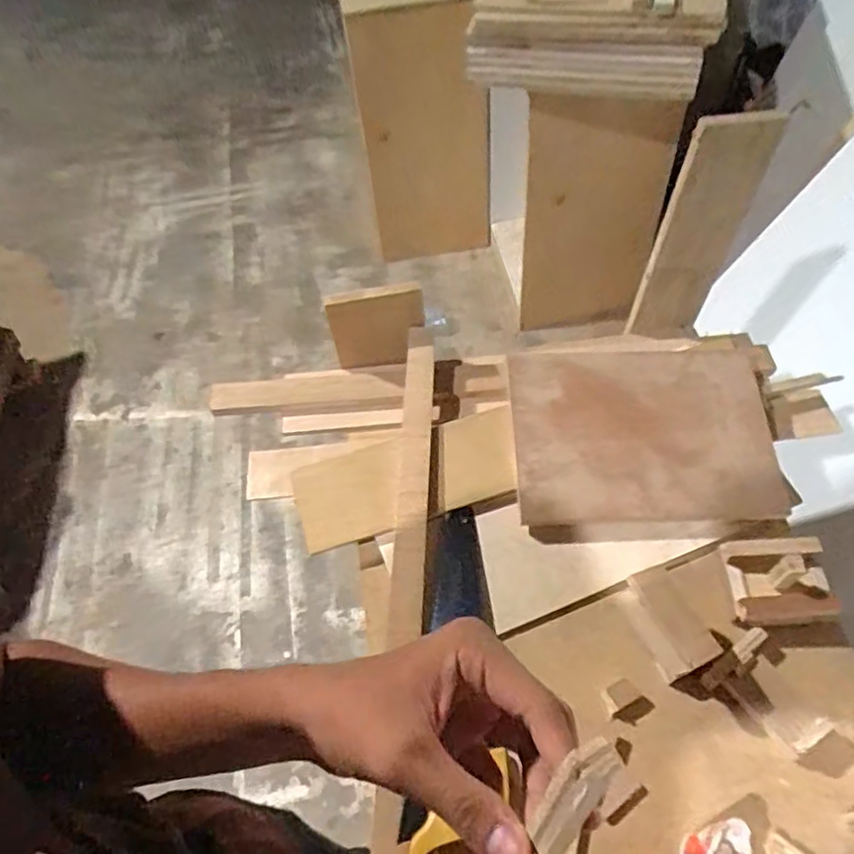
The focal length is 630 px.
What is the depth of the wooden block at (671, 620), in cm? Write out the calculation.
Edge pixels: (638, 574), (697, 670)
Real span: about 12.0 cm
Apparent span = sqrt((697 - 638)^2 + (670 - 574)^2) = 113 px
Distance from the camera = focal length * real span / apparent span = 630 * 12.0 / 113 = 66.9 cm
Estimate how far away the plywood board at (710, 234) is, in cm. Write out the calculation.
Edge pixels: (746, 113), (647, 336)
Real span: about 31.4 cm
Apparent span = sqrt((746 - 647)^2 + (336 - 113)^2) = 244 px
Distance from the camera = focal length * real span / apparent span = 630 * 31.4 / 244 = 81.1 cm
